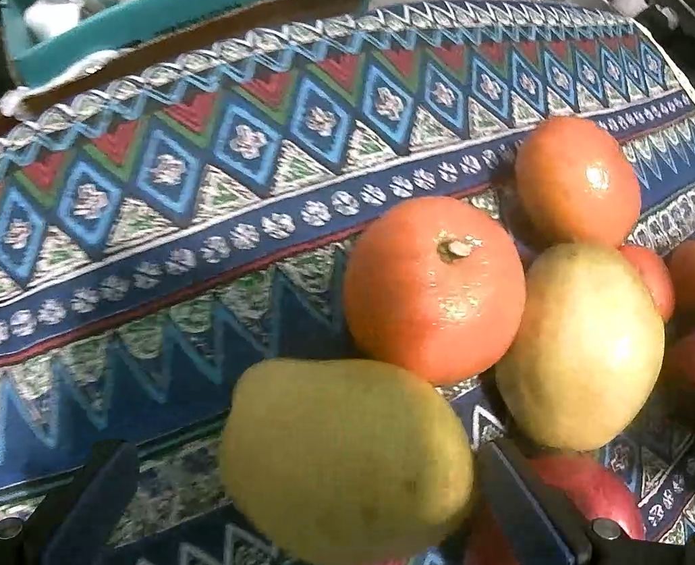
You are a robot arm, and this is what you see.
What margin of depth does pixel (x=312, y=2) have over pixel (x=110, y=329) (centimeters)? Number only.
18.7
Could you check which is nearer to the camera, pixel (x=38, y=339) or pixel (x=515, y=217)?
pixel (x=38, y=339)
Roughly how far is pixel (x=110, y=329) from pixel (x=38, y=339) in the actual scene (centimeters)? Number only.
3.1
